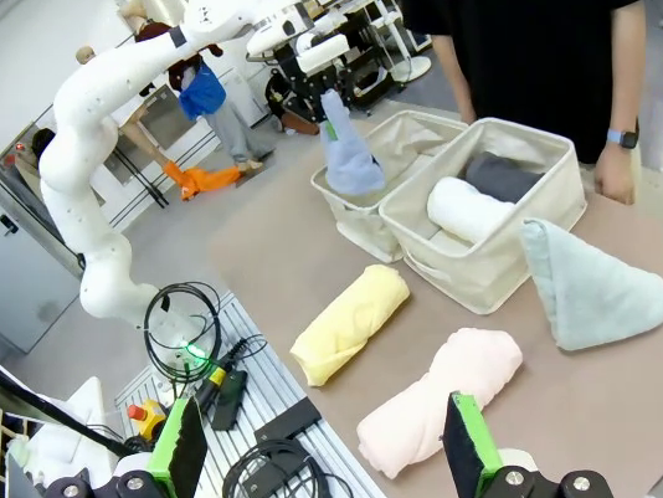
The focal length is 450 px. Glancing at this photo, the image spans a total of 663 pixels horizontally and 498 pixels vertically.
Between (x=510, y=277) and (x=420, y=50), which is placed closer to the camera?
(x=510, y=277)

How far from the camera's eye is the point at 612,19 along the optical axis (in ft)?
1.852

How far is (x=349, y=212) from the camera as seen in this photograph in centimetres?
83.9

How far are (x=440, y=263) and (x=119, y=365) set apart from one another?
2740mm

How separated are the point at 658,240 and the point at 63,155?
1.065 m

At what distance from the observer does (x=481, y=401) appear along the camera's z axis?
0.541m

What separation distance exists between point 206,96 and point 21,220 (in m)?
2.308

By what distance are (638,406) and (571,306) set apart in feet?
0.530

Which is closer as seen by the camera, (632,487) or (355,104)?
(632,487)

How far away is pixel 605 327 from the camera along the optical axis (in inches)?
19.63

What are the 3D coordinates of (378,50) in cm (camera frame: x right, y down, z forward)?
(35.3, -151.3, 319.3)

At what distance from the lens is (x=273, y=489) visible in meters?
0.771

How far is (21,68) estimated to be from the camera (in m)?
3.244

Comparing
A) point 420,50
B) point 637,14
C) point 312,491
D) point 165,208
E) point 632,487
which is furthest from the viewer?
point 165,208

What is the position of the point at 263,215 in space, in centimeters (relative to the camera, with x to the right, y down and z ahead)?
(-18.1, -9.1, 119.9)

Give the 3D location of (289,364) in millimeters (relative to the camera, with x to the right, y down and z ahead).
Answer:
(-75, 207, 789)

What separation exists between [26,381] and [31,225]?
58.78 inches

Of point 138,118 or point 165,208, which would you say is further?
point 165,208

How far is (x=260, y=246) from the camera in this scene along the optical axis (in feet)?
3.633

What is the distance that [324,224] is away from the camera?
1.030m

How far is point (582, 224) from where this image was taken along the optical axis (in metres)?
0.667

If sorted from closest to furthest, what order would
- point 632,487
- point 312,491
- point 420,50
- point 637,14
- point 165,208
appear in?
point 632,487 → point 637,14 → point 312,491 → point 420,50 → point 165,208

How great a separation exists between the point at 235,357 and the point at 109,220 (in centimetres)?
369.9
